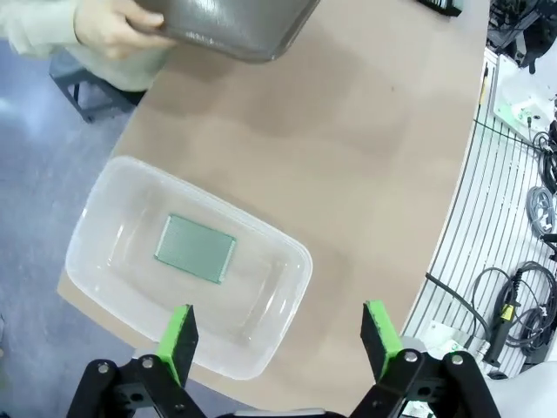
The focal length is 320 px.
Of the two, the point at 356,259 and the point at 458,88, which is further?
the point at 458,88

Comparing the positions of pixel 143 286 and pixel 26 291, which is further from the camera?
pixel 26 291

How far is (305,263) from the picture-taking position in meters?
0.40

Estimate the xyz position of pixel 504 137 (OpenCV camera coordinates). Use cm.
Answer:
(62.7, -20.9, 70.0)

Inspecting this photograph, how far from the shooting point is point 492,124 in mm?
702

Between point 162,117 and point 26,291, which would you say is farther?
point 26,291

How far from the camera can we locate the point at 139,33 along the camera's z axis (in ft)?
1.00

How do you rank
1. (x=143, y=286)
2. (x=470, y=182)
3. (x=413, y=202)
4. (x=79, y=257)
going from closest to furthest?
1. (x=79, y=257)
2. (x=143, y=286)
3. (x=413, y=202)
4. (x=470, y=182)

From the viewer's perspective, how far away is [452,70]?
0.56 m

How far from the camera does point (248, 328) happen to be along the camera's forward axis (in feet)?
1.58

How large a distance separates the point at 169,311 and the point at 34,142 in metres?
1.60

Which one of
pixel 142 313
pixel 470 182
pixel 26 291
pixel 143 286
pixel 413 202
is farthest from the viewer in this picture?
pixel 26 291

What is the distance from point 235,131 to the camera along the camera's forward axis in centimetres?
51.7

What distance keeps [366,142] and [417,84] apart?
0.18 metres

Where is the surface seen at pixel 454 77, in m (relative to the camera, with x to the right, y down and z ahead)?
(0.377, -0.291, 0.559)

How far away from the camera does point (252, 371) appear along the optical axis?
382 millimetres

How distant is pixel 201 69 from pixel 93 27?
9.91 inches

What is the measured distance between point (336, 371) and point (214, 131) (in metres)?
0.46

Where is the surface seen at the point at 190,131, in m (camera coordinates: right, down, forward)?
(-0.154, -0.140, 0.514)

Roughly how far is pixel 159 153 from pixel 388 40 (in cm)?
50.4

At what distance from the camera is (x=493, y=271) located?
65.4 centimetres

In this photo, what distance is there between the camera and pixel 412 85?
1.797 feet

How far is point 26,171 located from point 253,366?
1.74 m
